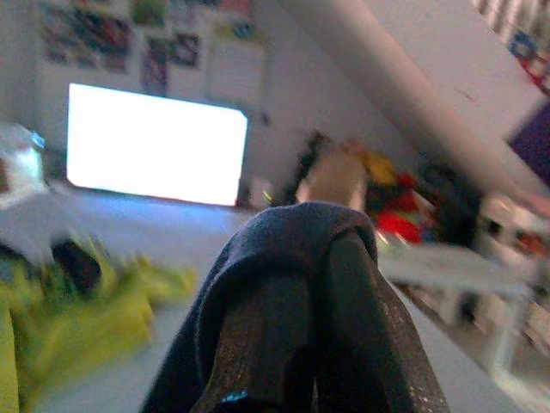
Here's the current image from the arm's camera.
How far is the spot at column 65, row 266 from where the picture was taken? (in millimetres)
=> about 344 millimetres
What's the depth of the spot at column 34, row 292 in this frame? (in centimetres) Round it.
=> about 34 centimetres
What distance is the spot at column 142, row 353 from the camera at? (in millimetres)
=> about 291 millimetres
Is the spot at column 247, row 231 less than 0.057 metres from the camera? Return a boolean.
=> false
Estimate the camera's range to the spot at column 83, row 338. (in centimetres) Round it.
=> about 28 centimetres
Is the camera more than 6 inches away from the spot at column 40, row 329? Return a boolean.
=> true
